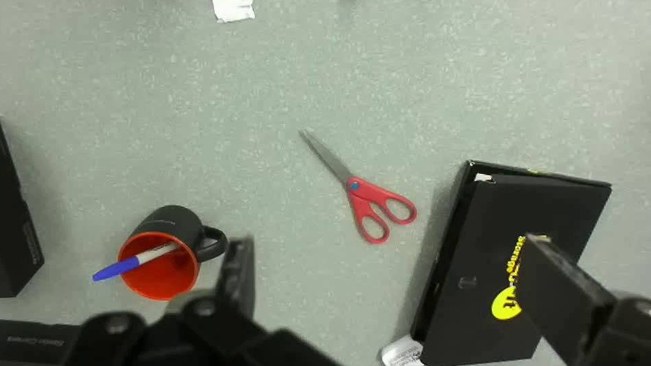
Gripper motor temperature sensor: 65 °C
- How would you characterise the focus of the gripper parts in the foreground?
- The gripper parts in the foreground appear blurred and out of focus.
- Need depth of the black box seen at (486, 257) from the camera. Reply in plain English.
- It's roughly 603 mm from the lens.
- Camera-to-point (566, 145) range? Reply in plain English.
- It's 586 mm away.
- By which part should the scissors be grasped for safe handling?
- By the handles, avoiding the blades.
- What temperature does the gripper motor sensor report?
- The gripper motor sensor reports a temperature of 65 °C.
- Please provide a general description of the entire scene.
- Several everyday objects rest on a pale, speckled grey-green surface, including a pair of scissors, a mug lying on its side with a pen in it, and a black box with yellow markings. Further dark objects are partly visible along the left edge. Dark gripper parts appear along the bottom of the view.
